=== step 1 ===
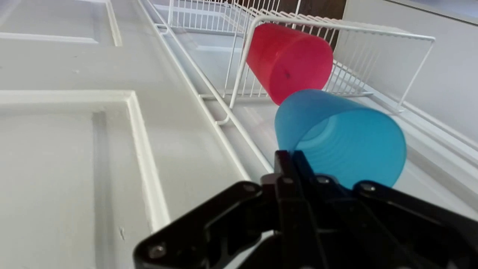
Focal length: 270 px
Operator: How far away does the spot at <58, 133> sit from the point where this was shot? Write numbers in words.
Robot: Two hundred sixty-nine millimetres
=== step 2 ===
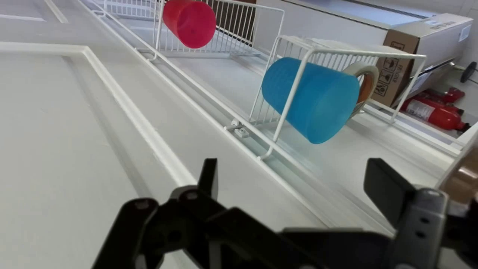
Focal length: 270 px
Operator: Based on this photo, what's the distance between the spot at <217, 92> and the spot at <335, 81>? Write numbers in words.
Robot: Two hundred twenty-six millimetres
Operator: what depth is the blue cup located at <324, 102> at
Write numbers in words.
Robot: Two hundred fifty-eight millimetres
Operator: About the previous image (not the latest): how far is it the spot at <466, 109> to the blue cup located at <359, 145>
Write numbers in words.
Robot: Nine hundred seventy-three millimetres
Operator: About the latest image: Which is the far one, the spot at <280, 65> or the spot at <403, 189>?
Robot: The spot at <280, 65>
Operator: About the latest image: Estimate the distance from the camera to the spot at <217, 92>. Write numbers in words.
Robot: Four hundred forty-one millimetres
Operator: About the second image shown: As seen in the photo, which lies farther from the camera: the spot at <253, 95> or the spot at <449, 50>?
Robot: The spot at <449, 50>
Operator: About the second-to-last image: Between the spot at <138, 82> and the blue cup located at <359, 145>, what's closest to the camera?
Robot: The blue cup located at <359, 145>
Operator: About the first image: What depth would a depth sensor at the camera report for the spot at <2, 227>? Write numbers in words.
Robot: One hundred eighty-two millimetres
